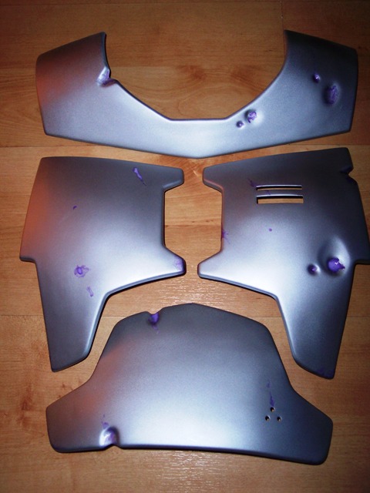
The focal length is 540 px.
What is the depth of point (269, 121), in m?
0.588
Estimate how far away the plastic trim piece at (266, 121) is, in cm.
61.5
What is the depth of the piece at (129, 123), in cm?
61.5
